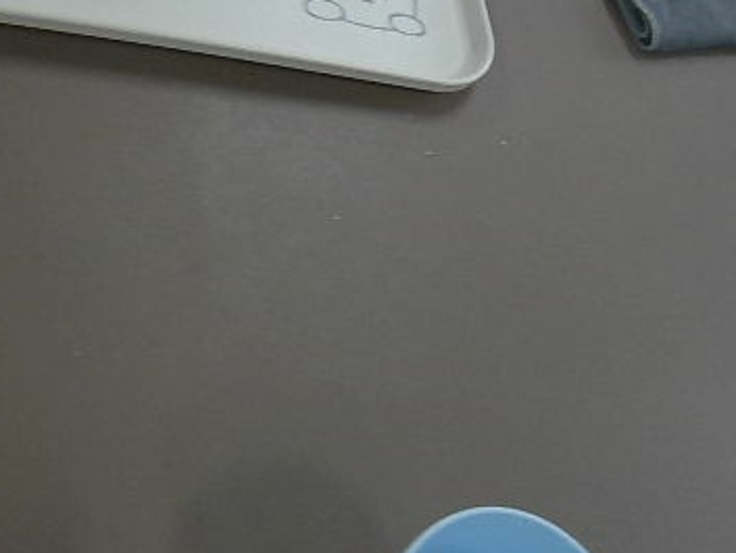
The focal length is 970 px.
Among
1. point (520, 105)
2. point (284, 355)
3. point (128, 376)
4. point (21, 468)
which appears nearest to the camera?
point (21, 468)

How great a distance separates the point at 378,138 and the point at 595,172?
0.372 feet

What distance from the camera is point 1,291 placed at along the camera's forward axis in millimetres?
324

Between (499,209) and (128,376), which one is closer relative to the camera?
(128,376)

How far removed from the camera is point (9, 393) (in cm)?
31.0

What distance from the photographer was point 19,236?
334mm

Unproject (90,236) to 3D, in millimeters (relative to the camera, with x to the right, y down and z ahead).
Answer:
(-97, -14, 344)

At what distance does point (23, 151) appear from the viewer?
1.144 feet

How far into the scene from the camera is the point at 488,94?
454mm

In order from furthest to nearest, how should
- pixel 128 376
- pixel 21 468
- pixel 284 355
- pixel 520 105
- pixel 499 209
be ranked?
pixel 520 105 → pixel 499 209 → pixel 284 355 → pixel 128 376 → pixel 21 468

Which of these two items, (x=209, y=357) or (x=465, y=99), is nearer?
(x=209, y=357)

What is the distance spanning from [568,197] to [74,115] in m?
0.22

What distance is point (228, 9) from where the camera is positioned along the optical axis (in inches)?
16.24

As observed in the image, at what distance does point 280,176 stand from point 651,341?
0.586 feet

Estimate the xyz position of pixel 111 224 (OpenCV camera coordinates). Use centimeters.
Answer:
(-9.1, -1.9, 34.9)

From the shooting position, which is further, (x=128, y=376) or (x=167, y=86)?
(x=167, y=86)

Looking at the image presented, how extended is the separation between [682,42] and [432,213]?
8.09 inches

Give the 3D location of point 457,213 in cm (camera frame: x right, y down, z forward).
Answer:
(3.9, -2.7, 41.5)

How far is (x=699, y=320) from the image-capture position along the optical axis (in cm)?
44.3

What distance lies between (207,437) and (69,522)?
0.05m

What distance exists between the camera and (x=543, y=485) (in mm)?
371

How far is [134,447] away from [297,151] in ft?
0.46

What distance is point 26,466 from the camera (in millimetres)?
303
